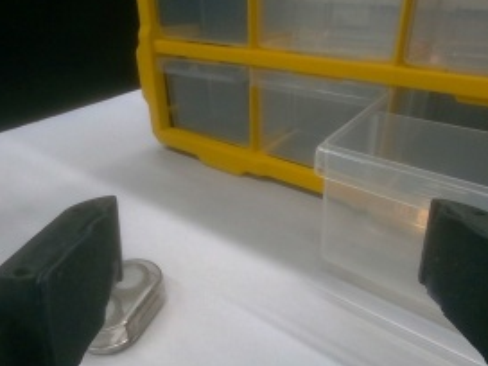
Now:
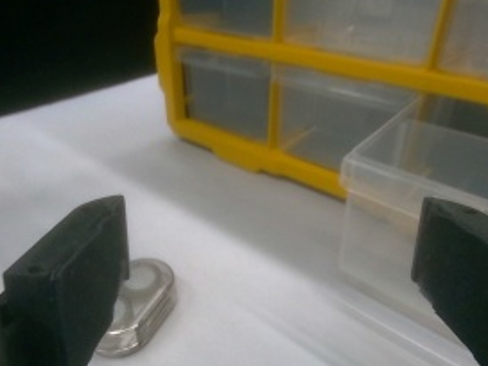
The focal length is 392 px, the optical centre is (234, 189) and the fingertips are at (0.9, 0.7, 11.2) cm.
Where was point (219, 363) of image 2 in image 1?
[209, 354]
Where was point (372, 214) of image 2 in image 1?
[352, 206]
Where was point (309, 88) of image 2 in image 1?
[287, 90]
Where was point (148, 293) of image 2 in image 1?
[136, 291]
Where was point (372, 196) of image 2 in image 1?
[348, 183]
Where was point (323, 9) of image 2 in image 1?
[297, 16]
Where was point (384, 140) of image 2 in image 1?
[358, 131]
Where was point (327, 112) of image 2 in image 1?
[305, 112]
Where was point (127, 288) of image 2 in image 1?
[116, 288]
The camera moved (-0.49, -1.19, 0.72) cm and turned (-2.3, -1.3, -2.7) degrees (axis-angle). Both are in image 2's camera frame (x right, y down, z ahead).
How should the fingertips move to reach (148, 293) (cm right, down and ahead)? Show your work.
Match in image 1: (136, 291)
Lens distortion: small
Corrected for the turn = (136, 291) rotated by (2.3, 1.3, 2.7) degrees = (142, 269)
Disparity in y = 269 − 293 = -24 px
Pixels from centre = 269 − 189 = 80 px
Depth = (focal length × move down − pixels from centre × move ahead) ÷ disparity = (392 × (-1.19) − 80 × 0.72) ÷ (-24) = (-466.48 − 57.6) ÷ (-24) = -524.08 ÷ (-24) = 21.8 cm
Right of the camera = (x − centre x) × depth ÷ focal length = (148 − 234) × 21.8 ÷ 392 = -4.8 cm
Down from the camera = (y − centre y) × depth ÷ focal length = (293 − 189) × 21.8 ÷ 392 = 5.8 cm
From the fingertips = (right, down, depth) − fingertips = (-4.8, 5.8, 21.8) − (0.9, 0.7, 11.2) = (-5.7, 5.1, 10.6) cm
Is that point where the fingertips would close? no
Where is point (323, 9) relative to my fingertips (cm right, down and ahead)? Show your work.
Match in image 1: (297, 16)
Lens distortion: small
Corrected for the turn = (297, 16) rotated by (2.3, 1.3, 2.7) degrees = (316, 0)
Disparity in y = 0 − 9 = -9 px, too small to triangulate
Depth ≈ 28.4 cm
Right of the camera ≈ 6.5 cm
Down from the camera ≈ -13.2 cm
From the fingertips = (right, down, depth) − fingertips = (6.5, -13.2, 28.4) − (0.9, 0.7, 11.2) = (5.6, -13.9, 17.2) cm
Is that point where the fingertips would close? no
